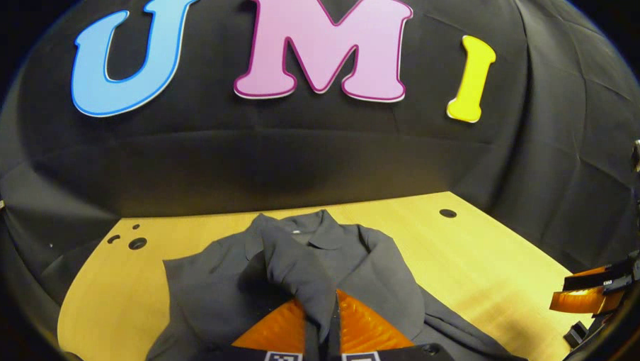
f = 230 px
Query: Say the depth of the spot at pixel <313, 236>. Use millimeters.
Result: 474
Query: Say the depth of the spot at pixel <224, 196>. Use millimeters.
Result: 519
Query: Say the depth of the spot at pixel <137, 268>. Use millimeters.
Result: 318
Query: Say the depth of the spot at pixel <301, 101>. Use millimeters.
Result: 432
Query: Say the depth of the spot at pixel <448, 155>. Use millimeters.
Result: 610
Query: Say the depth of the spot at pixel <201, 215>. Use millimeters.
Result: 539
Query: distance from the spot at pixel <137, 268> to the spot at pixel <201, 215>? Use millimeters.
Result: 248
